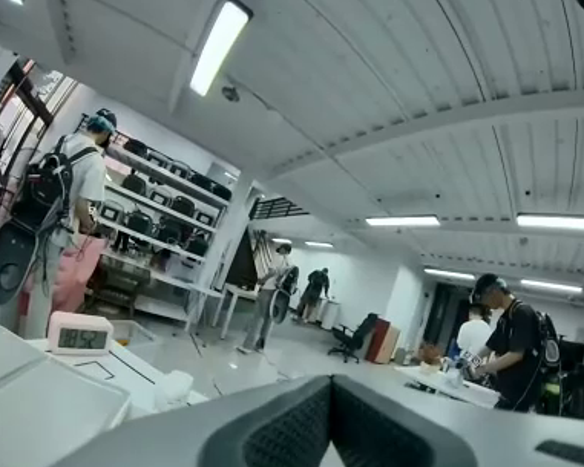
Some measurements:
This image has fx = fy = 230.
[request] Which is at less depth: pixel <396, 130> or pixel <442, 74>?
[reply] pixel <442, 74>
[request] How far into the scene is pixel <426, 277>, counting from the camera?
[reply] About 15.5 feet from the camera.
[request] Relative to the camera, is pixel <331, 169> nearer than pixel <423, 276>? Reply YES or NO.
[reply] YES.
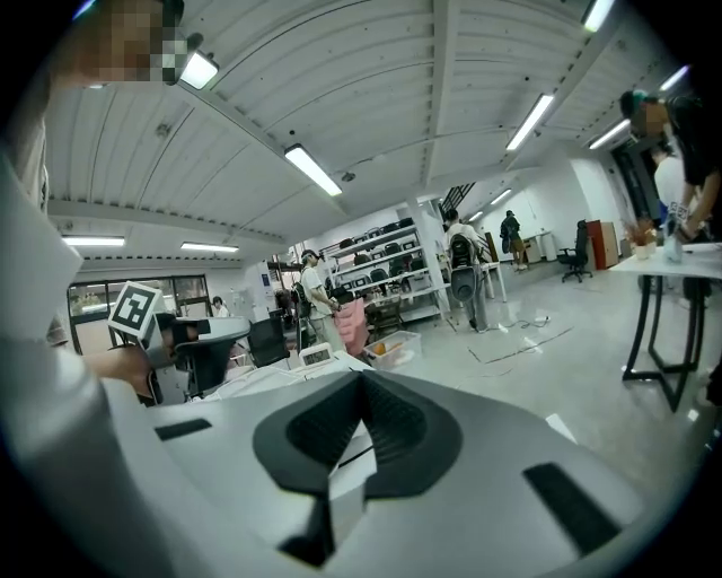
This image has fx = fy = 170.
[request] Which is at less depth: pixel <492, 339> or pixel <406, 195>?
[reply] pixel <492, 339>
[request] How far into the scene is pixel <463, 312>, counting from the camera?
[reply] About 9.2 feet from the camera.
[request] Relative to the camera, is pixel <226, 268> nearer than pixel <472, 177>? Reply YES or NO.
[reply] NO.
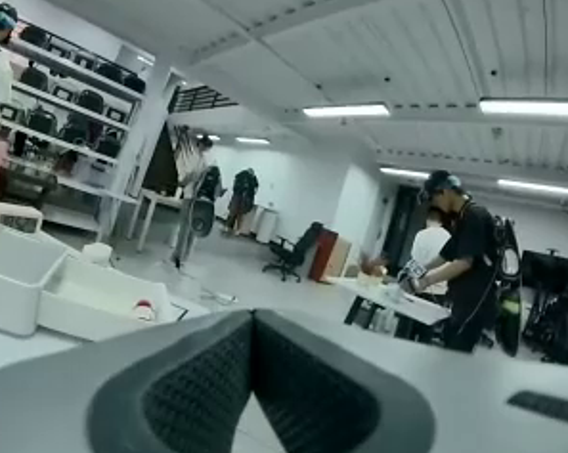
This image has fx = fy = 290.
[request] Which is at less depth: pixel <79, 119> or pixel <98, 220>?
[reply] pixel <79, 119>
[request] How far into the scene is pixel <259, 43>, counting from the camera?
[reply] About 8.5 feet from the camera.
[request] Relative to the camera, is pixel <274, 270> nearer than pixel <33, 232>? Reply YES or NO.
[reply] NO.
